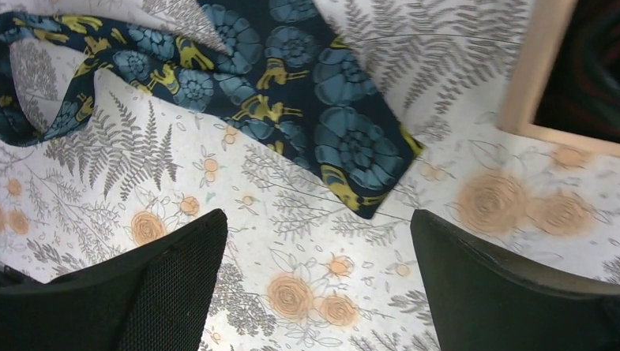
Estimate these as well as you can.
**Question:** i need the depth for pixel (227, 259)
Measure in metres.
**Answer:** The depth is 0.299 metres.

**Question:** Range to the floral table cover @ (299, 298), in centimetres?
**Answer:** I'd say 28.3 centimetres.

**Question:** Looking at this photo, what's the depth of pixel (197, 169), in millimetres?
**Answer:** Around 291 millimetres.

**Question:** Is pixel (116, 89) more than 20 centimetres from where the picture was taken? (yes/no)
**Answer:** yes

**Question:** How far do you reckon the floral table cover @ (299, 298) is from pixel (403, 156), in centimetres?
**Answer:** 15.7 centimetres or so.

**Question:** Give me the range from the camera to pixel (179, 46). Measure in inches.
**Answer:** Around 10.5 inches.

